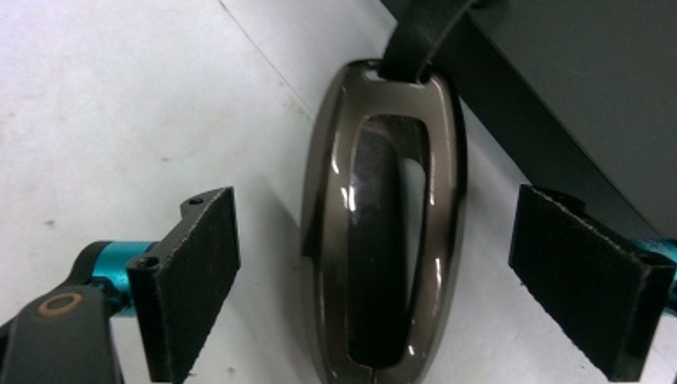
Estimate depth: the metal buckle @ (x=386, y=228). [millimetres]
I'd estimate 97 millimetres.
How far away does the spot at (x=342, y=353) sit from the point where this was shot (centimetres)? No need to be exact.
Roughly 9 centimetres from the viewpoint.
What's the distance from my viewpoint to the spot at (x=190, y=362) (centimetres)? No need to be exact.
It's about 7 centimetres away.
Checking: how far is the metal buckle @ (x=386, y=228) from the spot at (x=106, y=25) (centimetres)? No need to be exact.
Roughly 11 centimetres in a straight line.
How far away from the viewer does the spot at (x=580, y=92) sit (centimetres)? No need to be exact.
About 12 centimetres from the camera.
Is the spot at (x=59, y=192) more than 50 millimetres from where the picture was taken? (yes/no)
Yes
